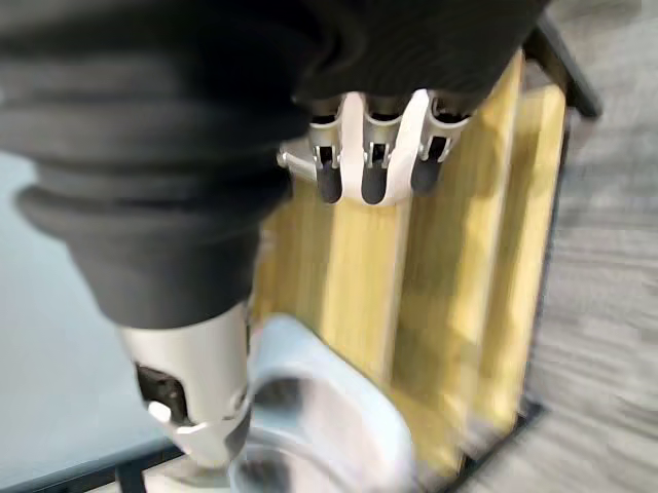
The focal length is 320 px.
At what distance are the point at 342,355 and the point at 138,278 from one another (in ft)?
0.94

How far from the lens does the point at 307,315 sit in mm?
359

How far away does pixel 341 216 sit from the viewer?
0.32m

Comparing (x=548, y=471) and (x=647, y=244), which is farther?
(x=548, y=471)

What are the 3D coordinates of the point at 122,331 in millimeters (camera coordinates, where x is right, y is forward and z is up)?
(-36, 60, -13)

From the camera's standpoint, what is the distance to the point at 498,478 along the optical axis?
2.113ft

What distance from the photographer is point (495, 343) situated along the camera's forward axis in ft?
1.82

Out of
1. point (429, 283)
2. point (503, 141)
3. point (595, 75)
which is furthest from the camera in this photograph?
point (595, 75)

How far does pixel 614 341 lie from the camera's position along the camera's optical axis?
51.7cm

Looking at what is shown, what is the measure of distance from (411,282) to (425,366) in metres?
0.12

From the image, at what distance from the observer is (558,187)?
575 millimetres

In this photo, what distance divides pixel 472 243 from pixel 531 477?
517 mm

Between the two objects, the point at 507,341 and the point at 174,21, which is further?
the point at 507,341

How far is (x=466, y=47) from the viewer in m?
0.06

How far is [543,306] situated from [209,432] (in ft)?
2.23

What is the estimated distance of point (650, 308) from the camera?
0.49 metres

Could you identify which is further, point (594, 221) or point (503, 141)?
point (594, 221)

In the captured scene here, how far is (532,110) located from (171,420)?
639 millimetres

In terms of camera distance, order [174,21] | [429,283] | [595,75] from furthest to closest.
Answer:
[595,75]
[429,283]
[174,21]

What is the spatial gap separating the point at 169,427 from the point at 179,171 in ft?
0.19

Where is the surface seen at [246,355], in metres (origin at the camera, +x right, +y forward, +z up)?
(-0.016, 0.075, -0.022)

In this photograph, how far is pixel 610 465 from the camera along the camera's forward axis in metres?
0.52

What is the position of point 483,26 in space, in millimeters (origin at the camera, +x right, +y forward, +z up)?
(29, 56, 41)
